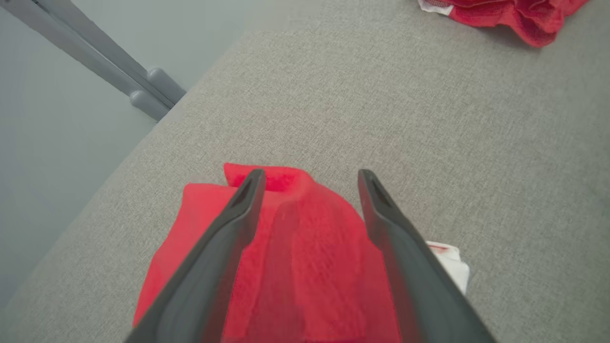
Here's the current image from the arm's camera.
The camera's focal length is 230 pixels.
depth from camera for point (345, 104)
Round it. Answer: 22 cm
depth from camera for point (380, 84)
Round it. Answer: 22 cm
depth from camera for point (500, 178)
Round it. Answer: 17 cm
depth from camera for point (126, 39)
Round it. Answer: 42 cm
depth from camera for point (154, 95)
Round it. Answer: 50 cm
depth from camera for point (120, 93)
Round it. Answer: 45 cm
